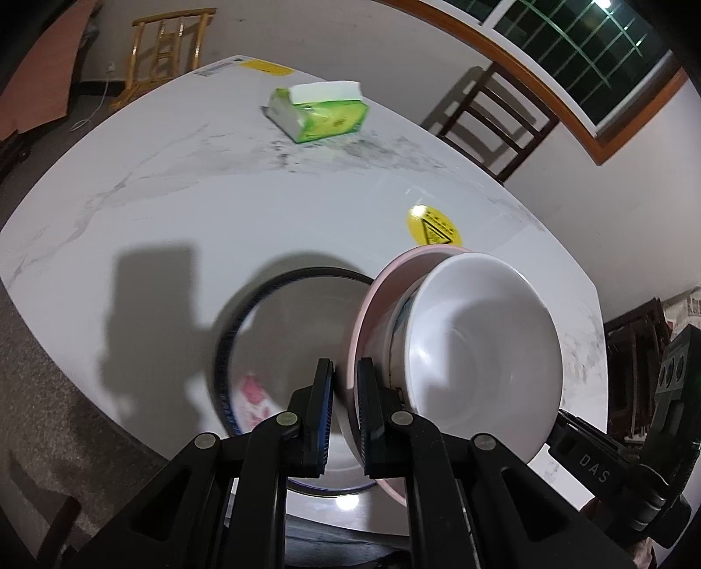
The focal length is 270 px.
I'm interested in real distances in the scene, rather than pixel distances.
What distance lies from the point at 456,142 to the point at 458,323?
116.3 centimetres

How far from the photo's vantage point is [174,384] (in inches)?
7.15

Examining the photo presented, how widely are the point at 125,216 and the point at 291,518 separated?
1.128 feet

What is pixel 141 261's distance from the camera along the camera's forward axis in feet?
0.677

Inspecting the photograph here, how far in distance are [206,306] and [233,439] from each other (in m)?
0.178

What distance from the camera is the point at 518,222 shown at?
1.674 feet

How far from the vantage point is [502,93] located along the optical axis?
2.305 feet

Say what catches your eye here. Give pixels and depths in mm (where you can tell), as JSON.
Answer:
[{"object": "marble table", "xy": [175, 197], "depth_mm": 245}, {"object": "white bowl", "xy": [478, 350], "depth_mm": 161}, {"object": "pink plate", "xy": [366, 324]}, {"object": "blue-rimmed plate", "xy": [227, 346], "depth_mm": 178}]

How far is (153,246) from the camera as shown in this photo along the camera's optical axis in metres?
0.217

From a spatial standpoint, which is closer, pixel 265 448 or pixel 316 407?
pixel 265 448

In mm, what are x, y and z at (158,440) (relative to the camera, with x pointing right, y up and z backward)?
(-155, -117, -155)

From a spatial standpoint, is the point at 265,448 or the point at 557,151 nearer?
the point at 265,448

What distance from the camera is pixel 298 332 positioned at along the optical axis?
0.714 feet

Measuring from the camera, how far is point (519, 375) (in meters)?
0.144

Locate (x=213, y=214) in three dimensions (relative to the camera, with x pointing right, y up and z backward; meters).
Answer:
(-0.147, 0.090, -0.255)

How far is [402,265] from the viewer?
13.6 centimetres

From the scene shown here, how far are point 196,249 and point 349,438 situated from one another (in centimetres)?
22.6
